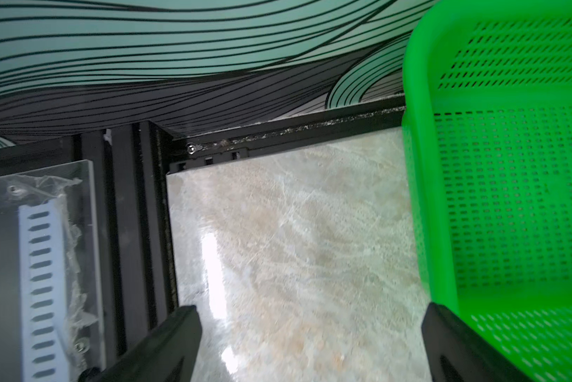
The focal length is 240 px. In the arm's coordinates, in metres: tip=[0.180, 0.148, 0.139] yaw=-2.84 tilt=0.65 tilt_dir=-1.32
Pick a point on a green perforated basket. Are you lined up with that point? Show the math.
Green perforated basket: at (528, 62)
Going straight down, the gripper lands at: (305, 261)
Gap right in the image ≈ 0.204 m
Gap up in the image ≈ 0.172 m
Image right, in the arm's axes = (cos(yaw), sin(yaw)) = (cos(-2.84), sin(-2.84)) = (-0.955, -0.297)
Image up, in the arm's axes = (-sin(yaw), cos(yaw)) = (0.297, -0.955)
Move = gap right × image right + gap up × image up = 0.204 × (-0.955, -0.297) + 0.172 × (0.297, -0.955) = (-0.144, -0.225) m
New position = tip + move = (0.180, 0.148) + (-0.144, -0.225) = (0.036, -0.077) m
Distance to move = √((-0.144)² + (-0.225)²) = 0.267 m
Lined up (within 0.02 m)? 0.267 ≥ 0.02, so no
